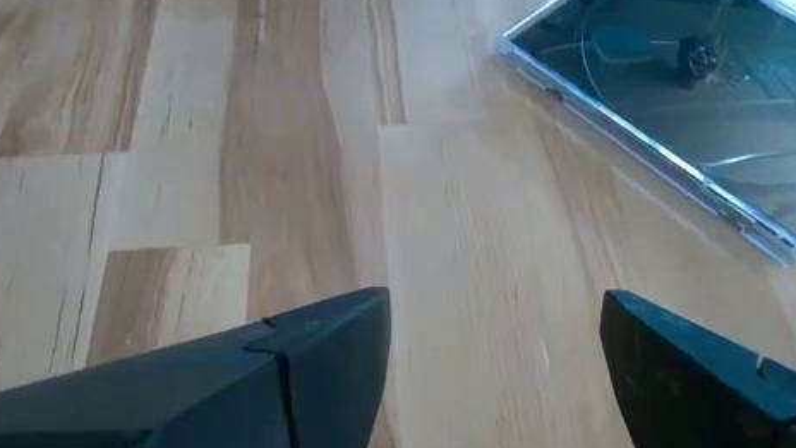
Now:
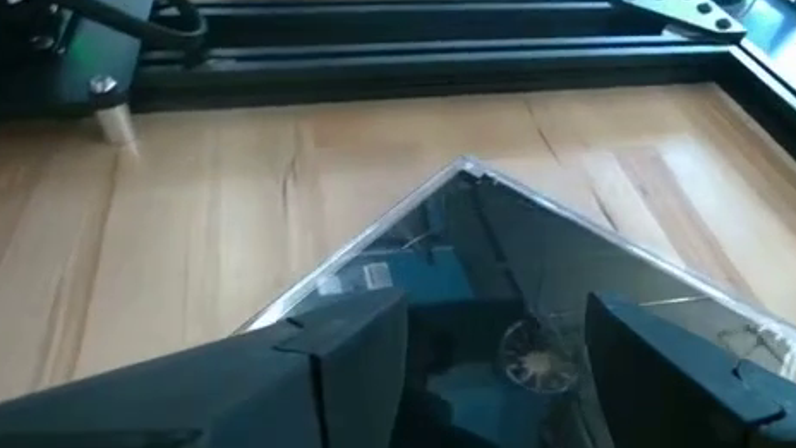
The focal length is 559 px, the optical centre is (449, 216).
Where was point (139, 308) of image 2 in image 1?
[427, 14]
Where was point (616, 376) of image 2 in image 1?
on the gripper
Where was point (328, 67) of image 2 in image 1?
out of view
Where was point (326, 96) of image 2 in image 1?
out of view
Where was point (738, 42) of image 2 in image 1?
out of view
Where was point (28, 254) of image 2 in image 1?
out of view
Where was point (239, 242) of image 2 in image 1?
out of view
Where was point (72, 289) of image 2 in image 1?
out of view
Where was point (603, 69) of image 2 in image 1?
out of view
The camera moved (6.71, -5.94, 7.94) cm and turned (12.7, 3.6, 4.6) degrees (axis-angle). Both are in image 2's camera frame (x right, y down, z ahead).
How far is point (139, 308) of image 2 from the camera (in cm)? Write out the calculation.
Match in image 1: (427, 14)
Lens distortion: small
Without the rotation = (427, 14) rotated by (-12.7, -3.6, -4.6) degrees = (383, 149)
Disparity in x = 383 - 139 = 244 px
Pixels from centre = 383 - 449 = -66 px
Depth = (focal length * move right - pixels from centre * move ahead) / disparity = (559 * 6.71 - (-66) * 7.94) / 244 = (3750.89 - (-524.04)) / 244 = 4274.93 / 244 = 17.5 cm
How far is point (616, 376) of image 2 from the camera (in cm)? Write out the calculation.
Match in image 1: it moves with the camera, so can't triangulate
Estimated depth ~ 9.0 cm
